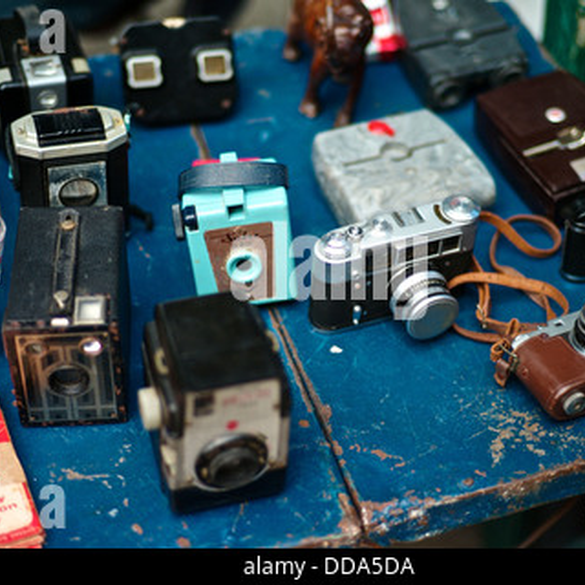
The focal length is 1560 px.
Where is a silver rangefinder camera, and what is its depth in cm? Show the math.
Location: (395, 267)
Edges: (309, 306), (476, 231)
Apparent span = √((476 - 309)² + (306 - 231)²) = 183 px
Actual span ≈ 12.9 cm
Depth = focal length · actual span / apparent span = 1560 · 12.9 / 183 = 110.0 cm
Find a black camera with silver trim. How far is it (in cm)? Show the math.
Location: (68, 317)
Edges: (68, 423), (70, 209)
Apparent span = √((70 - 68)² + (423 - 209)²) = 214 px
Actual span ≈ 14.2 cm
Depth = focal length · actual span / apparent span = 1560 · 14.2 / 214 = 103.5 cm
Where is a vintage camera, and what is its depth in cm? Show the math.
Location: (214, 403)
Edges: (200, 297), (229, 501)
Apparent span = √((229 - 200)² + (501 - 297)²) = 206 px
Actual span ≈ 13.0 cm
Depth = focal length · actual span / apparent span = 1560 · 13.0 / 206 = 98.4 cm
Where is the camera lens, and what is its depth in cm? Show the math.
Location: (425, 304)
Edges: (408, 276), (439, 333)
Apparent span = √((439 - 408)² + (333 - 276)²) = 65 px
Actual span ≈ 4.6 cm
Depth = focal length · actual span / apparent span = 1560 · 4.6 / 65 = 110.4 cm
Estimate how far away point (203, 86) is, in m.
1.29
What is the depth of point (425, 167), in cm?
120.9
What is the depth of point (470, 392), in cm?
110.3
